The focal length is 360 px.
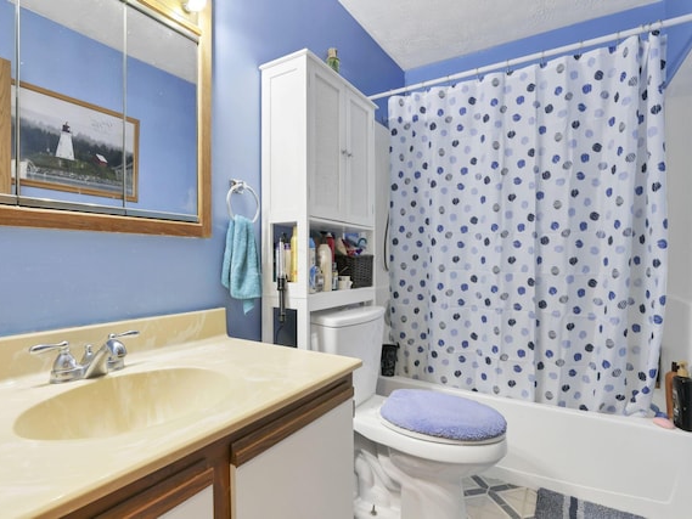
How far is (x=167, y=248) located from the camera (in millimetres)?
1131

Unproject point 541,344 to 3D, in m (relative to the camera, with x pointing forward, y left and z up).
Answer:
(1.84, -1.00, -0.43)

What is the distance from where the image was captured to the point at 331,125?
60.1 inches

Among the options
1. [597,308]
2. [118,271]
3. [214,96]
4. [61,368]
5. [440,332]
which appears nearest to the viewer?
[61,368]

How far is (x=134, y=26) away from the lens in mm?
1058

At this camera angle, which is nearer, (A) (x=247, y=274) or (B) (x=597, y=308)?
(A) (x=247, y=274)

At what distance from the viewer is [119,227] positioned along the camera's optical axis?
997 mm

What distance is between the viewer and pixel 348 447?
3.18 feet

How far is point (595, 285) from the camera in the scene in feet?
5.73

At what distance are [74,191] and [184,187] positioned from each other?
0.31 m

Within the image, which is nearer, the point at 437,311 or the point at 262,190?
the point at 262,190

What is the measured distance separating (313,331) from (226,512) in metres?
0.83

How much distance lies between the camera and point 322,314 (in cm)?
155

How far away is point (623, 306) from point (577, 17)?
1.72 metres

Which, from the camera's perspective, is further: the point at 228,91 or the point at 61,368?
the point at 228,91

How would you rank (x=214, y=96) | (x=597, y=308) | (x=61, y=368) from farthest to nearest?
1. (x=597, y=308)
2. (x=214, y=96)
3. (x=61, y=368)

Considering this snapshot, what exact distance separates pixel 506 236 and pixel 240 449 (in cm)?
168

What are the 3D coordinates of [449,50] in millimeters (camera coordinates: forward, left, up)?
(2441, -699, 1419)

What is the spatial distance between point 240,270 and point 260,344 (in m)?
0.28

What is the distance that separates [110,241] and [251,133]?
2.24 feet

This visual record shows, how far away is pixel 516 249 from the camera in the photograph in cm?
187

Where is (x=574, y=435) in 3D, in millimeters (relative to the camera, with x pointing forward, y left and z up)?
(1653, -1044, -807)

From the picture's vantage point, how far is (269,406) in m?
0.69
